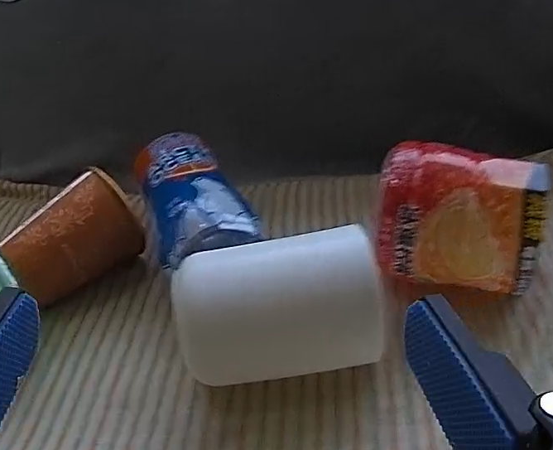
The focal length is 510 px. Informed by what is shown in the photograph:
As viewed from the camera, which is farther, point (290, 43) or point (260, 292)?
point (290, 43)

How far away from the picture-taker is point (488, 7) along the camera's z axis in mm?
382

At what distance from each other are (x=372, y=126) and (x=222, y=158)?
14.2cm

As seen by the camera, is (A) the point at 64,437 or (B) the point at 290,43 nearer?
(A) the point at 64,437

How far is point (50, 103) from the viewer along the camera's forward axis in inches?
17.61

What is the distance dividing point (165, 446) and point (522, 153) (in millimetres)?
410

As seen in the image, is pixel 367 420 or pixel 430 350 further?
pixel 367 420

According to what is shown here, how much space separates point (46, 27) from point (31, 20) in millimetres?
17

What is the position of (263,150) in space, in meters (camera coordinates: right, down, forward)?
(-0.012, -0.068, 0.467)

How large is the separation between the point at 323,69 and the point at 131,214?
0.691 ft

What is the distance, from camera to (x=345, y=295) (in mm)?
233

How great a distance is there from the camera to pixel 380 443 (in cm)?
23.0

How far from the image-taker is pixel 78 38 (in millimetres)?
413

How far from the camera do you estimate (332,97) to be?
17.22 inches

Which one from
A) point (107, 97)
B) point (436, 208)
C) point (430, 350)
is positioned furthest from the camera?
point (107, 97)

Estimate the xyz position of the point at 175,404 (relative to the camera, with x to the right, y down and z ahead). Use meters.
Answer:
(-0.051, 0.097, 0.260)

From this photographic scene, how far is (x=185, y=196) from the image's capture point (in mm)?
307

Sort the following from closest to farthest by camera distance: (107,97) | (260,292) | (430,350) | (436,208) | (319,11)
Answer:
(430,350) → (260,292) → (436,208) → (319,11) → (107,97)

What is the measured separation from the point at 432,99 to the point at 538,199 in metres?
0.21

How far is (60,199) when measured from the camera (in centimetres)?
31.4

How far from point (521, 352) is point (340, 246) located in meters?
0.13

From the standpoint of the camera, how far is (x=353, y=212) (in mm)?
386

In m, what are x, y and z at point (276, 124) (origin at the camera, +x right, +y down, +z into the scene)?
(0.001, -0.090, 0.453)
